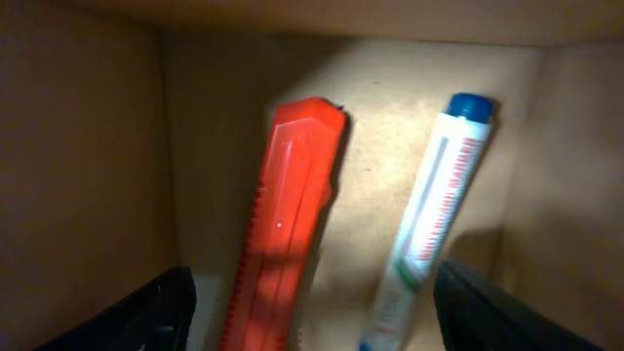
Measured along the approach axis, the fingertips are short of the blue cap at <471, 106> by 0.029 m.
In the wrist camera image, the vertical offset of the blue cap at <471, 106> from the gripper's pointing line is 0.049 m up.
The lateral move that lines the hand up with the blue cap at <471, 106> is 0.052 m right.
